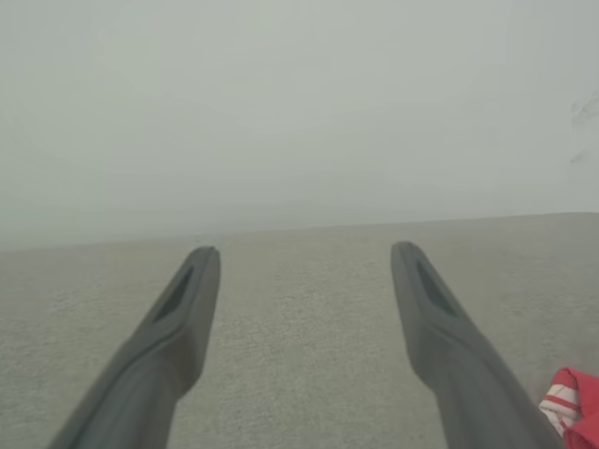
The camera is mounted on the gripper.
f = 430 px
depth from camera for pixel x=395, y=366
I'd estimate 11.4 inches.

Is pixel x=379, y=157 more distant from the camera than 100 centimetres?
Nope.

